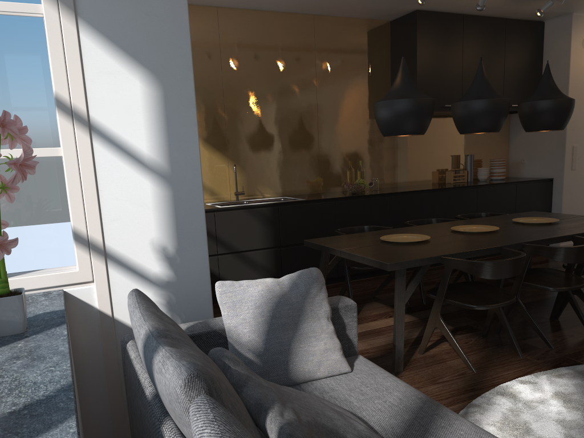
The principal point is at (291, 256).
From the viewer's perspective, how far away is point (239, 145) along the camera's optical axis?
17.3 ft

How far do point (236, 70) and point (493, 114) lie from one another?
2.68 m

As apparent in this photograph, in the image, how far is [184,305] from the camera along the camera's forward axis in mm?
2337

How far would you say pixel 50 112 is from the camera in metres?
18.8

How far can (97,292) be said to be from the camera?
215 centimetres

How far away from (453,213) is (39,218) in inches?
698

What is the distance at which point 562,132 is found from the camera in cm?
615

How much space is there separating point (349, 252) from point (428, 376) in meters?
0.90

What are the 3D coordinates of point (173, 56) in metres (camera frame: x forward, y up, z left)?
(2.15, 0.85, 0.50)

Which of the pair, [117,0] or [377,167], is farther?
[377,167]

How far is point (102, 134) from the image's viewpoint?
2075 mm

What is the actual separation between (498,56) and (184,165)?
5.11 meters

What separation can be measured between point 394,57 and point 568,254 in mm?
3540

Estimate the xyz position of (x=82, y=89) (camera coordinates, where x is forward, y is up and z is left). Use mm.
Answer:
(2011, 666, 836)

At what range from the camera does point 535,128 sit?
3971mm

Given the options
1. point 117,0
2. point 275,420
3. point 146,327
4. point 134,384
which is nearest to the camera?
point 275,420

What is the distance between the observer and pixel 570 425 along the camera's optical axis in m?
2.35

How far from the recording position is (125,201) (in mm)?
2154

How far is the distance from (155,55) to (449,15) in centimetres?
453

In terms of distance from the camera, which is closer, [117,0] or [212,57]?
[117,0]

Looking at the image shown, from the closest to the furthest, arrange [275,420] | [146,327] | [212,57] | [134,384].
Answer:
[275,420]
[146,327]
[134,384]
[212,57]

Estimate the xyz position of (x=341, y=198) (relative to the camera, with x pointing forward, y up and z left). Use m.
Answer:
(5.07, 0.59, -0.50)

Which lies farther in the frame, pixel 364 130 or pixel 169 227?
pixel 364 130
